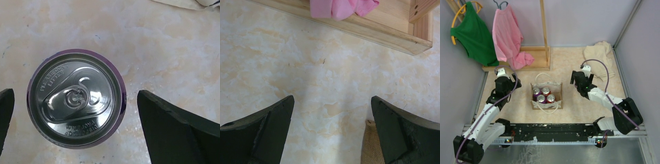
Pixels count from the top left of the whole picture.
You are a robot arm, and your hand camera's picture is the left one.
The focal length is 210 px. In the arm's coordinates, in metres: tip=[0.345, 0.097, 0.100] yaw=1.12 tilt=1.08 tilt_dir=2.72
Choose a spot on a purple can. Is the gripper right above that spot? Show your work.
Purple can: pixel (75, 99)
Going straight down, the gripper lands at: (76, 97)
Error right in the picture ≈ 0.002 m
Error up in the picture ≈ -0.004 m
Picture right, in the arm's axes = (cos(yaw), sin(yaw)) = (cos(1.12), sin(1.12)) = (0.436, 0.900)
Picture up, in the arm's axes = (-sin(yaw), cos(yaw)) = (-0.900, 0.436)
Move = error right × picture right + error up × picture up = 0.002 × (0.436, 0.900) + (-0.004) × (-0.900, 0.436) = (0.004, 0.000) m
New position = tip + move = (0.345, 0.097) + (0.004, 0.000) = (0.349, 0.097) m
Length of the move = √(0.004² + 0.000²) = 0.004 m
Lined up (within 0.02 m)? 0.004 < 0.02, so yes
